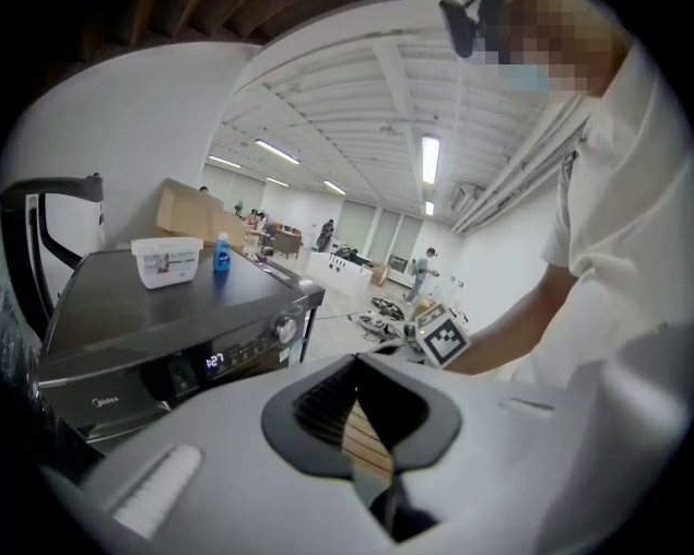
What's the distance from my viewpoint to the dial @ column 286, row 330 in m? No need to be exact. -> The camera is 0.4 m from the dial @ column 286, row 330.
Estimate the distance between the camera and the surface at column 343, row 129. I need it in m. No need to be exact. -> The depth is 2.1 m.
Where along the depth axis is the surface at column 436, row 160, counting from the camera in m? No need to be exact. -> 1.6 m, roughly.
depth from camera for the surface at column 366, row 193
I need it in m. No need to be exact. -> About 4.7 m.
